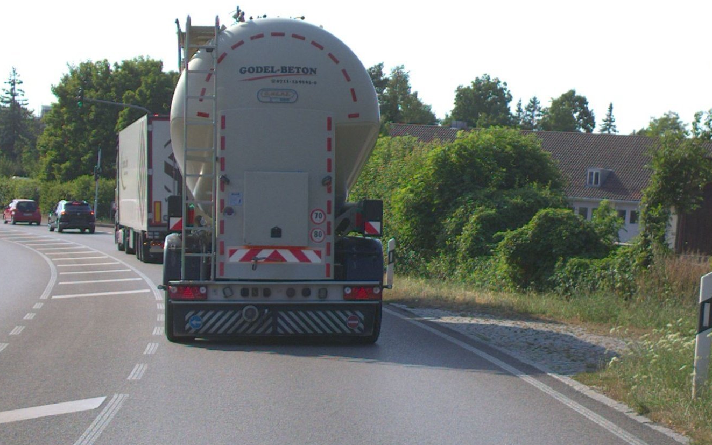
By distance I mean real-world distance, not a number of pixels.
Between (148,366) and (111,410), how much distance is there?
380 centimetres

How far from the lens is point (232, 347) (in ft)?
67.4

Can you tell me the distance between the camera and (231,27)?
21.3m

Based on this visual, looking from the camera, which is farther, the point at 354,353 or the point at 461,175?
the point at 461,175

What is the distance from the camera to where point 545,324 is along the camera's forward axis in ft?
87.4

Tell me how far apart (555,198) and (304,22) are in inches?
783

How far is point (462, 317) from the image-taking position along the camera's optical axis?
89.8ft

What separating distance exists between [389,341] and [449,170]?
68.0 ft

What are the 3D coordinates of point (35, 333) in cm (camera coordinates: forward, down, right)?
(2265, 135, -392)

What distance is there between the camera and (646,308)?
2838cm

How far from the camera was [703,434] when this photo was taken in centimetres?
1289

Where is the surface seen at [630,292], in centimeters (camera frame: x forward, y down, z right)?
(3287, 124, 491)

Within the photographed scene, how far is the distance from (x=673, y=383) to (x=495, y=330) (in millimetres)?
9503

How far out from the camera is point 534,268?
36.1m

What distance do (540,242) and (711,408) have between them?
70.3 ft

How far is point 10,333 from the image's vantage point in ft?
73.8

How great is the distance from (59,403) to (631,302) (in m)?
15.2

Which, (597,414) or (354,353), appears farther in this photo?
(354,353)

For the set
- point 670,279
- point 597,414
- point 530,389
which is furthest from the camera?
point 670,279

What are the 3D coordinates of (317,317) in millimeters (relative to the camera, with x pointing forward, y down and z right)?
(20740, 1063, -427)

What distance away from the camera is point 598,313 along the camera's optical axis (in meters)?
28.3

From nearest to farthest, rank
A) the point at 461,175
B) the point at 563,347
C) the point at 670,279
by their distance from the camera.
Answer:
the point at 563,347
the point at 670,279
the point at 461,175

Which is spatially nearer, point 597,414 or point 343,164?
point 597,414
